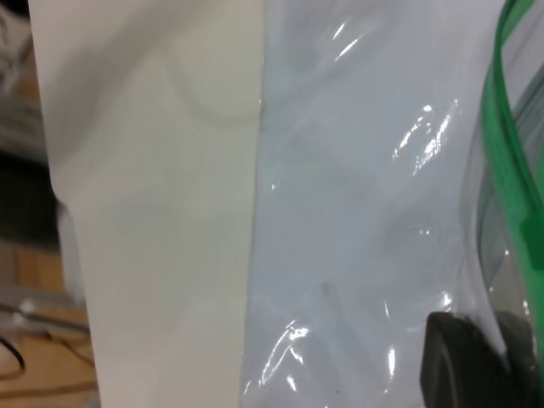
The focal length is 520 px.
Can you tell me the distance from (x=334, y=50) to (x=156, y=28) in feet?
0.61

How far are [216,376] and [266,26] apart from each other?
0.686 feet

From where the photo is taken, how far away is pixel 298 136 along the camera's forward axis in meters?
0.28

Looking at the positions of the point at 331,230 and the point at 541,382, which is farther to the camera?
the point at 331,230

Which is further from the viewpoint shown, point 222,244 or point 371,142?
point 222,244

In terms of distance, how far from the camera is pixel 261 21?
32.4cm

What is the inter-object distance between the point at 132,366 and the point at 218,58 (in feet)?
0.69

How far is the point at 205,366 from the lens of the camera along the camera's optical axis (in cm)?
29.2

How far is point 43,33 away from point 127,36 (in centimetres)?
18.7

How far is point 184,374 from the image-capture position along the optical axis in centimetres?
30.2

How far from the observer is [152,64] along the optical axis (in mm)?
400

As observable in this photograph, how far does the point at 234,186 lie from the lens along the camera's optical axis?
0.31 meters

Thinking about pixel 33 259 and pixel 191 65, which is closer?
pixel 191 65

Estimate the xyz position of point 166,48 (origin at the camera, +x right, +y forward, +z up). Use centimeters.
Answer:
(-7.6, 39.2, 12.0)

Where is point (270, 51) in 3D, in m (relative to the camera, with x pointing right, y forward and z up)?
(0.002, 0.312, 0.095)

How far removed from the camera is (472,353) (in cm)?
10.3

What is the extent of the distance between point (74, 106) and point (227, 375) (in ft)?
1.03

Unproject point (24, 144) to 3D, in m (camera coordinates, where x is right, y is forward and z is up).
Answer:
(-0.511, 1.096, 0.133)

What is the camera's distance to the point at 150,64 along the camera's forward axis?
402mm

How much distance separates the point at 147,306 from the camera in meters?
0.34

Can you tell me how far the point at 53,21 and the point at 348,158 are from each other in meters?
0.45

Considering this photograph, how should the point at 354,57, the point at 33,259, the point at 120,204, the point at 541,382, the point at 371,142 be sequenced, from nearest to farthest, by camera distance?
the point at 541,382 → the point at 371,142 → the point at 354,57 → the point at 120,204 → the point at 33,259

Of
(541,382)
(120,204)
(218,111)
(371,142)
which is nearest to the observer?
(541,382)
